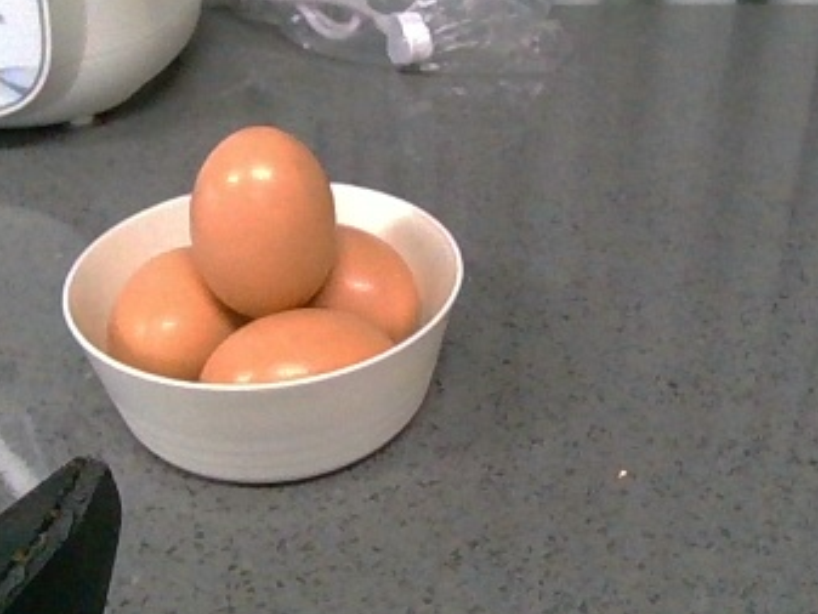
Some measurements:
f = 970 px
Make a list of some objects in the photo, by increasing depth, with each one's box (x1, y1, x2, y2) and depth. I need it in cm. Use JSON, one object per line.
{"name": "white bowl", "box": [63, 184, 464, 483], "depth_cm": 25.5}
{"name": "brown egg", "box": [201, 308, 391, 383], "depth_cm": 26.2}
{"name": "brown egg", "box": [189, 126, 335, 318], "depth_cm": 26.8}
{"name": "brown egg", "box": [107, 248, 245, 381], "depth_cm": 28.4}
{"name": "brown egg", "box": [311, 226, 420, 342], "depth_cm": 30.0}

